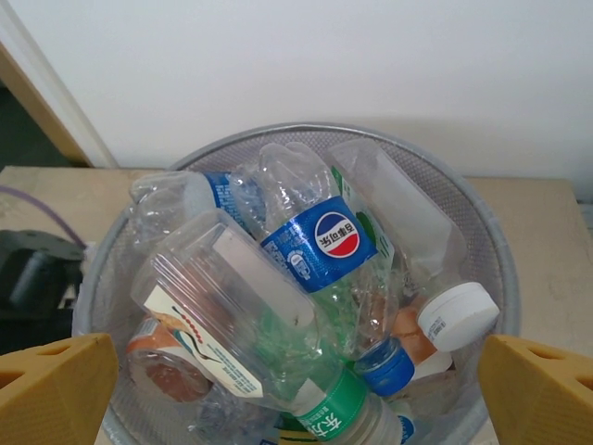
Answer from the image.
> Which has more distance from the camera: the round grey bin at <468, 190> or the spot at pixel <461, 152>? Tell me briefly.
Looks like the spot at pixel <461, 152>.
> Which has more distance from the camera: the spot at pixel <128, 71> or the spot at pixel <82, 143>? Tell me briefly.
Looks like the spot at pixel <82, 143>.
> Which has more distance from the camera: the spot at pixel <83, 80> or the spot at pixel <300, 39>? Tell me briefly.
Looks like the spot at pixel <83, 80>.
